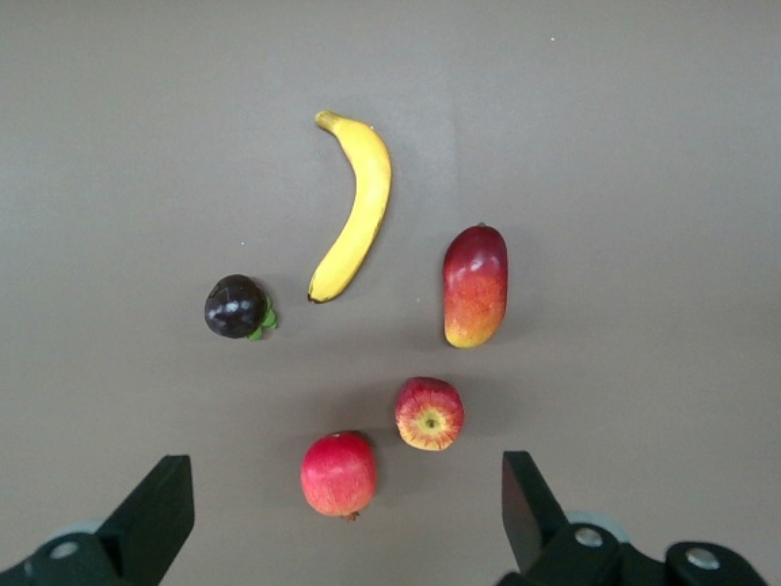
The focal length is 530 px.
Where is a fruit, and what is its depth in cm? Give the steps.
Location: (345, 512)
Edges: (338, 433), (338, 516)
Apparent size = 516 − 433 = 83 px
Real size ≈ 7.7 cm
Depth = focal length × real size ÷ apparent size = 530 × 7.7 ÷ 83 = 49.2 cm
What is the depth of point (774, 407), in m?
0.554
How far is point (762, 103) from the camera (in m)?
0.527
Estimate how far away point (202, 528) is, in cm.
57.5
